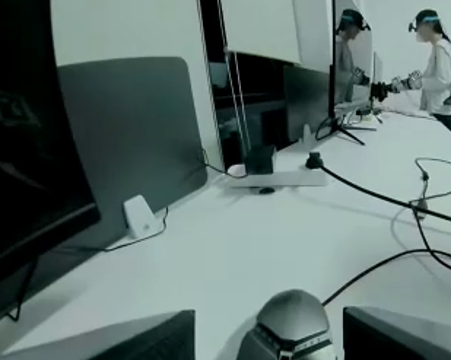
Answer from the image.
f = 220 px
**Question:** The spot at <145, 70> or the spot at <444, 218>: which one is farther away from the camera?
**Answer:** The spot at <145, 70>.

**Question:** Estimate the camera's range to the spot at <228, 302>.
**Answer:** Around 0.20 meters.

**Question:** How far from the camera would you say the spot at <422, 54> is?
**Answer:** Around 1.57 meters.

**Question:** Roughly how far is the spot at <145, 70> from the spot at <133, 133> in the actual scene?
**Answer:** Around 0.10 meters.

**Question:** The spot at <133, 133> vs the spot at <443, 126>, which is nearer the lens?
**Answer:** The spot at <133, 133>.

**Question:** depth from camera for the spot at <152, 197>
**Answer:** Around 0.36 meters.

